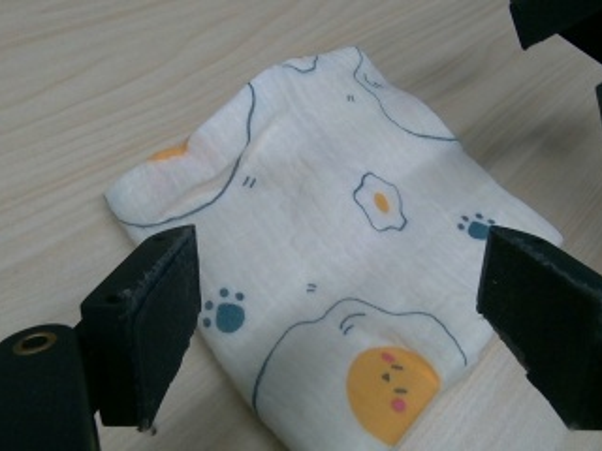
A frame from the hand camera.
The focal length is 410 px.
From the lens, the point at (222,397) is about fourteen centimetres away.
The range from the camera to the point at (446,44) is twenty-eight centimetres.
The distance from the camera to the point at (247,235) comes out to sixteen centimetres.
Seen from the camera, the point at (78,280) lies at a depth of fifteen centimetres.
The direct distance between the point at (362,96) and the point at (345,211) works out to seven centimetres.
The distance from the camera to the point at (345,211) comes out to seventeen centimetres.
In camera coordinates, the point at (121,106) has a depth of twenty centimetres.
The depth of the point at (362,96) is twenty centimetres.
